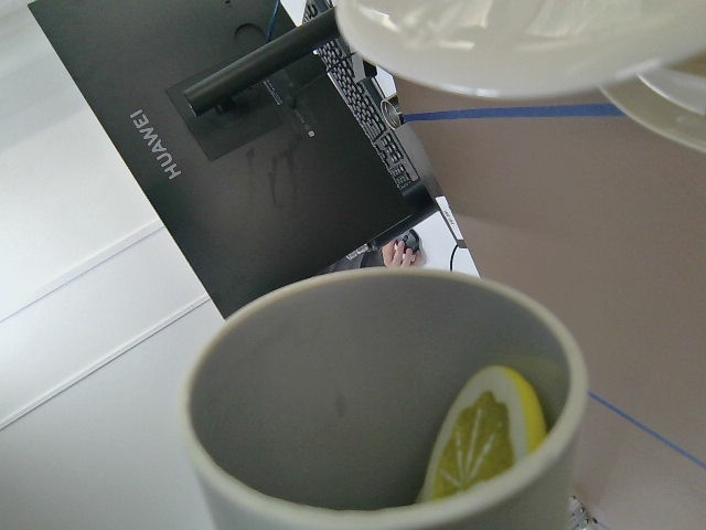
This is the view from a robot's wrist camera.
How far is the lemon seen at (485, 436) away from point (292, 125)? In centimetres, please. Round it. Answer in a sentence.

Point (292, 125) lies at a distance from the lemon seen at (485, 436) of about 68 centimetres.

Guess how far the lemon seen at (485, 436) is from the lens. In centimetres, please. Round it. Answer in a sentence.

The distance between the camera and the lemon seen at (485, 436) comes out to 12 centimetres.

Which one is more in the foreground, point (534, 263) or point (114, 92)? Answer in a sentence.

Of point (534, 263) and point (114, 92), the shallower in depth is point (534, 263).

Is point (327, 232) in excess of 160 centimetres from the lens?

no

